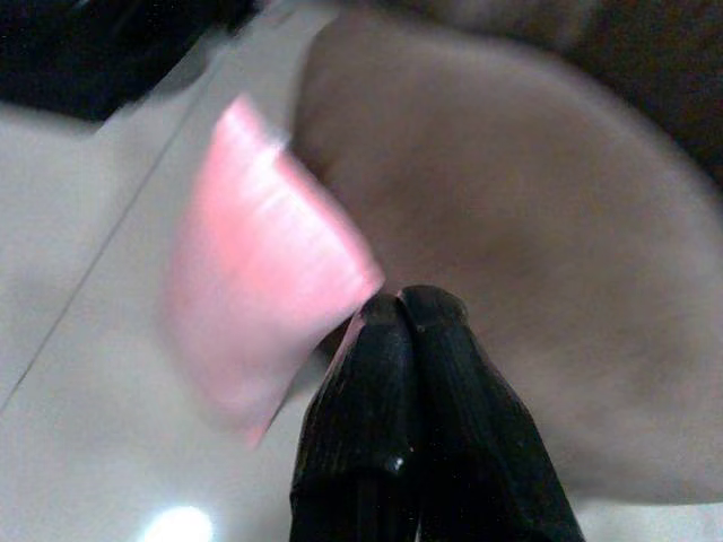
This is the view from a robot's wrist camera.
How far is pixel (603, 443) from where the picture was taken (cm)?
42.7
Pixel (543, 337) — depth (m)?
0.418
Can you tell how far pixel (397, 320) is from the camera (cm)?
8.0
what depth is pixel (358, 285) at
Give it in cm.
43.2
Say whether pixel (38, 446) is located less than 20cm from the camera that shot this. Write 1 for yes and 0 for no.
0
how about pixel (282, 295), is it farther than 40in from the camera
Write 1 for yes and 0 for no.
0
